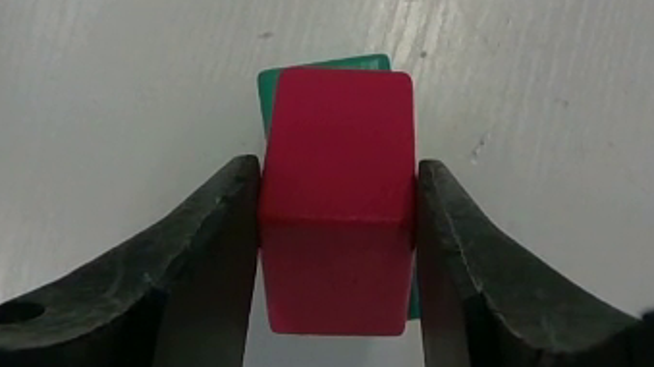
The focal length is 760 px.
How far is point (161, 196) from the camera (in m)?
0.240
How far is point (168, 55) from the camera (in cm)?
24.2
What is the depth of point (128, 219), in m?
0.239
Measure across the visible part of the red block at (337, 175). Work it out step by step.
Actual span: about 5.6 cm
Edges: (332, 332), (341, 70)
Apparent span = sqrt((341 - 332)^2 + (332 - 70)^2) = 262 px
